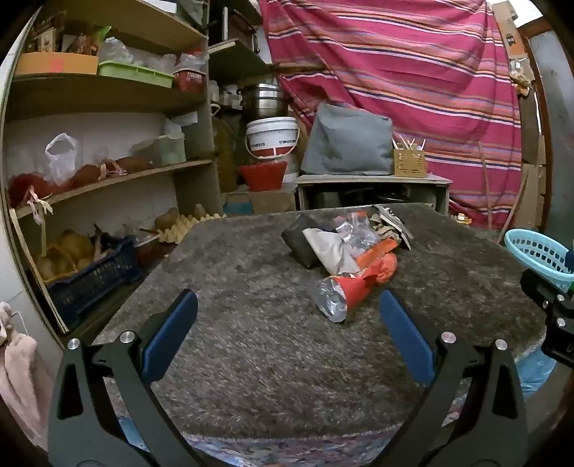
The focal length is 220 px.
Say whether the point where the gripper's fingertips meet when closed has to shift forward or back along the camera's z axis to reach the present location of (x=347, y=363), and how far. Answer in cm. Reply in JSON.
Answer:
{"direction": "forward", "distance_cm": 4.6}

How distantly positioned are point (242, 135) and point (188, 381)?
49.94 inches

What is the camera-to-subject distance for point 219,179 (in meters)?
1.026

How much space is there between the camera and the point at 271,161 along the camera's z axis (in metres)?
1.148

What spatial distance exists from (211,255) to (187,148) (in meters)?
0.702

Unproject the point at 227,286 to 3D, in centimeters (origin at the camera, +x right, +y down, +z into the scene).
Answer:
(-9.3, 8.8, 32.9)

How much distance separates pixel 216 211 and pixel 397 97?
1.221m

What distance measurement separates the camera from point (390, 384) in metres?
0.142

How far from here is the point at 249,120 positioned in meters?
1.135

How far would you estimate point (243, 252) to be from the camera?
443mm

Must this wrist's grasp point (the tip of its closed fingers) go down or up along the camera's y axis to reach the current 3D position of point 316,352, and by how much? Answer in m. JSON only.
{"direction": "down", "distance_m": 0.088}

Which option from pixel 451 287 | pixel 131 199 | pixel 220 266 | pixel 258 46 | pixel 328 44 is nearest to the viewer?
pixel 451 287

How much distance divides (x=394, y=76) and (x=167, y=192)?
1.456 metres

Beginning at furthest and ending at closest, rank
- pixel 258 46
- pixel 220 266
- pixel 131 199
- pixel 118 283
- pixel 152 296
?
pixel 258 46 → pixel 131 199 → pixel 118 283 → pixel 220 266 → pixel 152 296

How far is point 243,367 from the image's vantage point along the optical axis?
18.5 cm

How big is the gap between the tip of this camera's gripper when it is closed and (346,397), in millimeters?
117

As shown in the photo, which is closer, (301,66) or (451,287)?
(451,287)

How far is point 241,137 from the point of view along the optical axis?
1214 mm

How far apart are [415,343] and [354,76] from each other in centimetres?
143.7

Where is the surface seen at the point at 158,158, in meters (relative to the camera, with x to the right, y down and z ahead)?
(-0.473, -0.258, 0.687)

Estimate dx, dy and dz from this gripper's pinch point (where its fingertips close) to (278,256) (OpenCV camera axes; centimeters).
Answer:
(-1.6, 1.6, 28.2)

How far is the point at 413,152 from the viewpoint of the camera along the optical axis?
2.829ft

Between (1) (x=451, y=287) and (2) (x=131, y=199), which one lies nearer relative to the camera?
(1) (x=451, y=287)

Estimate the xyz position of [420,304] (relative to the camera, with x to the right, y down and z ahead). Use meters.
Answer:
(0.166, 0.094, 0.229)

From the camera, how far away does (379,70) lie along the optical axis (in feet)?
3.340

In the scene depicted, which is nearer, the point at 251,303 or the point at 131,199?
the point at 251,303

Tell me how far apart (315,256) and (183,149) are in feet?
2.449
